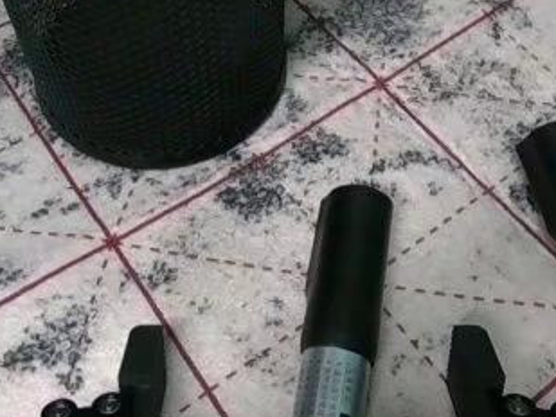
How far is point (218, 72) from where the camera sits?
0.193m

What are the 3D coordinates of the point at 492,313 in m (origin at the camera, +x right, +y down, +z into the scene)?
(0.058, 0.028, 0.197)

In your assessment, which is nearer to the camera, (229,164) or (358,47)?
(229,164)

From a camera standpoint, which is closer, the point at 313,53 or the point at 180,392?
the point at 180,392

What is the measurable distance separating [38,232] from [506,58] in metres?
0.162

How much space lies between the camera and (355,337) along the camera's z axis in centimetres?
17.5

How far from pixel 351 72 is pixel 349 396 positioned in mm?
112

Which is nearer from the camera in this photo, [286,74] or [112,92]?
[112,92]

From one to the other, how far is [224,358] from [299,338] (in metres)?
0.021

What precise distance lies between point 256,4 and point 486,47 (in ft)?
0.320

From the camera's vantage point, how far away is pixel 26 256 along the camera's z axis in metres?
0.202

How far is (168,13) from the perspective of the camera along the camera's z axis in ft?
0.544

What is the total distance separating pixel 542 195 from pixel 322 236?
2.62 inches

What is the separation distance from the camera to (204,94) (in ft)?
0.646

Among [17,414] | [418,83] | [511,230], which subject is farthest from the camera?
[418,83]

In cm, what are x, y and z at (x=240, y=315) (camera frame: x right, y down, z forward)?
(-1.0, 2.8, 19.6)

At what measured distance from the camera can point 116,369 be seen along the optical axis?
188mm

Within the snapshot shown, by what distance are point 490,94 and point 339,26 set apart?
5.7cm

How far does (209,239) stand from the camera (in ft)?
0.677

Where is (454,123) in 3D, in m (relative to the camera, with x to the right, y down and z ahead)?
(0.057, -0.028, 0.227)

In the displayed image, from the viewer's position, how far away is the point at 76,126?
0.687 ft

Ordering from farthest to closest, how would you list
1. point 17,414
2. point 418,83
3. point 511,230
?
point 418,83 > point 511,230 > point 17,414

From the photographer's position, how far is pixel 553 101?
0.757 ft
